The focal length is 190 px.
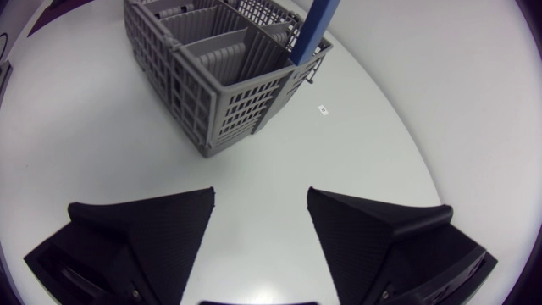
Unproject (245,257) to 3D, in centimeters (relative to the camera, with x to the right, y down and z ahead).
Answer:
(-1.8, 11.7, 17.1)

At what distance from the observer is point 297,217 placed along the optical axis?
210 millimetres

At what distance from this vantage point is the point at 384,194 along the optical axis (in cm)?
27.4

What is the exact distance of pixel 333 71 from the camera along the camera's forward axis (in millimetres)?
374

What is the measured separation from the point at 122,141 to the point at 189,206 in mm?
163

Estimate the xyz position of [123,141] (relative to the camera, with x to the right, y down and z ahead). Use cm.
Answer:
(-15.8, -0.1, 17.6)

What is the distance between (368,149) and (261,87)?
0.256 metres

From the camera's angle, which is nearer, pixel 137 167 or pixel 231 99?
pixel 231 99

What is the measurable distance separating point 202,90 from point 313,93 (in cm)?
24.0

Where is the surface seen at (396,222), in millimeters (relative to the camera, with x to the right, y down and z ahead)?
(39, 23, 43)

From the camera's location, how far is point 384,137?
1.120 ft

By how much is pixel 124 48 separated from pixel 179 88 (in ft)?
0.685

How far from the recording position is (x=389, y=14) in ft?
1.076

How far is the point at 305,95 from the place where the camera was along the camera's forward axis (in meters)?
0.305

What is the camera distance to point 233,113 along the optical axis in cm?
14.2

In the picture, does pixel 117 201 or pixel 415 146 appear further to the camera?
pixel 415 146

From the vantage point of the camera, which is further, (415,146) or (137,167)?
(415,146)

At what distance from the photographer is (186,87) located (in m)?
0.126

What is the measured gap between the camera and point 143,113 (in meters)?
0.199

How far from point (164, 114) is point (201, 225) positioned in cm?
16.4

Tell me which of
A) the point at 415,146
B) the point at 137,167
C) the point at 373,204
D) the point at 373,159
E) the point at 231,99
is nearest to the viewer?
the point at 373,204

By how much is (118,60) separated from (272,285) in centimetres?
36.7

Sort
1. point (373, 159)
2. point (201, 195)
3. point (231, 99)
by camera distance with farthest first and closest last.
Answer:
1. point (373, 159)
2. point (231, 99)
3. point (201, 195)
